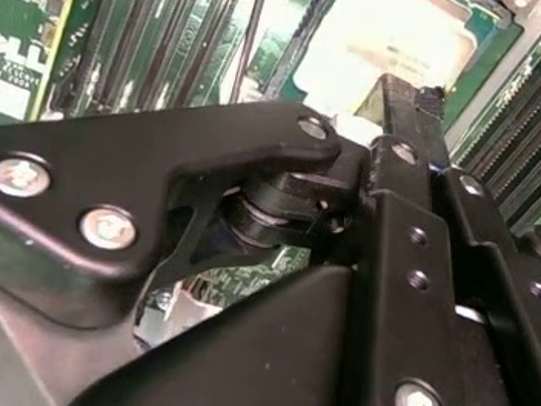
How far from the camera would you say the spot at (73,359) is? Roughly 3 in from the viewpoint.
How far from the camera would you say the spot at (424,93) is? Roughly 6 in from the viewpoint.
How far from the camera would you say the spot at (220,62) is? Roughly 7 in from the viewpoint.
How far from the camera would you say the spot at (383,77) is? Roughly 6 in from the viewpoint.
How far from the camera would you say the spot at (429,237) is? Roughly 4 in from the viewpoint.
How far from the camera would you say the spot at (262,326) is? Roughly 3 in from the viewpoint.
